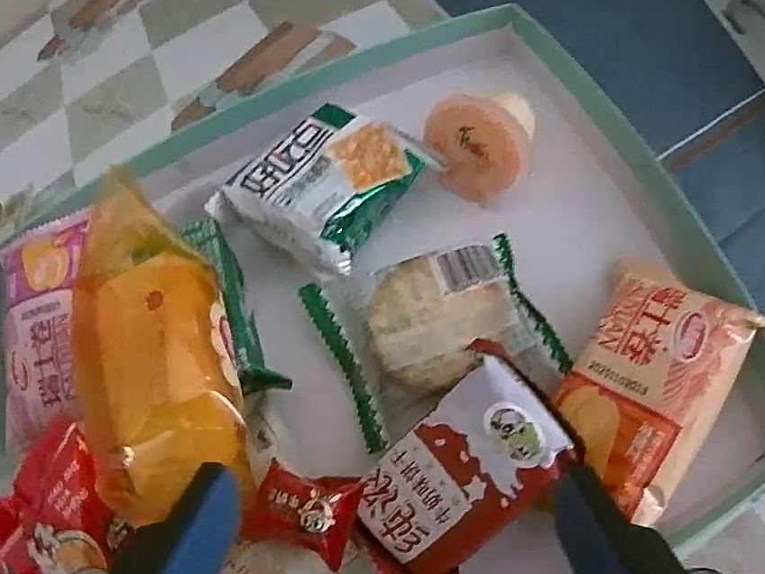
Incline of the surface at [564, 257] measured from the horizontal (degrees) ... 3°
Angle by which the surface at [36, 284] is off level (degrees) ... 10°
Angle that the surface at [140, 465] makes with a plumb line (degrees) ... 65°
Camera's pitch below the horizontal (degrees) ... 66°
